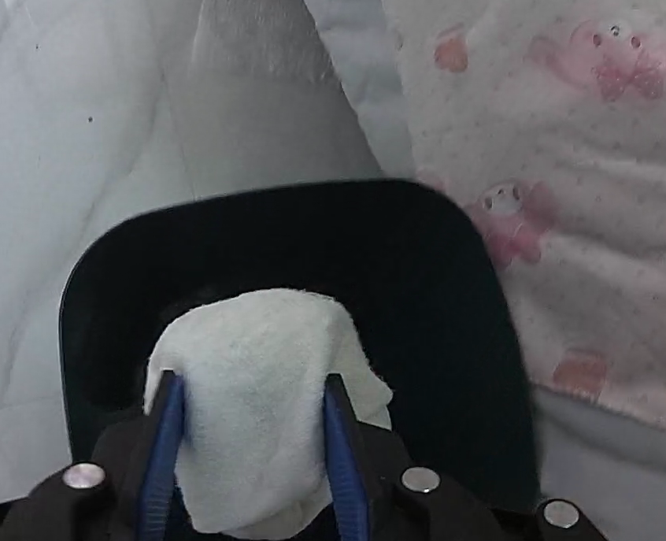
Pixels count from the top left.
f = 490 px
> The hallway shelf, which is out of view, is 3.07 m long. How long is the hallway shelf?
3.07 m
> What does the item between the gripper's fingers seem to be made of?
Soft white fabric or tissue
> Is point column 374, row 15 at less than 20 cm from the camera?
No.
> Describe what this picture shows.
A gripper with blue-lined fingers is around a crumpled white cloth-like item over a black container with rounded corners, next to pale fabric with a pink cartoon print.
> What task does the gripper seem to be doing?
Picking up or placing a crumpled white item
